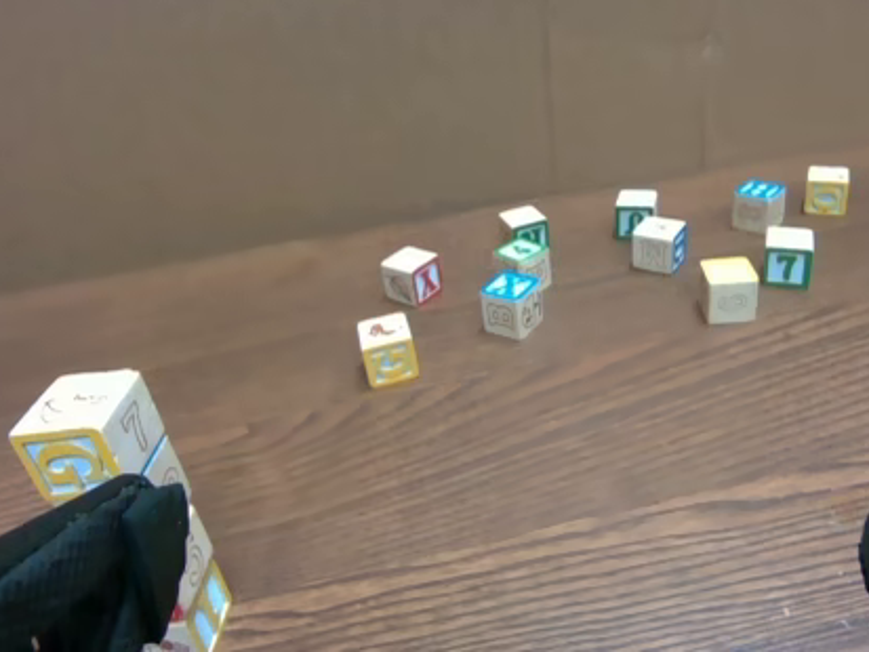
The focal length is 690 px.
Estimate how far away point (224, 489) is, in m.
0.351
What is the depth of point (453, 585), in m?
0.287
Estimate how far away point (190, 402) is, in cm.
41.9
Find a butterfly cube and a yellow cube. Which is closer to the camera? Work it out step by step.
Butterfly cube: at (659, 232), depth ≈ 49.1 cm
Yellow cube: at (384, 333), depth ≈ 41.0 cm
Comparison: 41.0 < 49.1
Answer: yellow cube
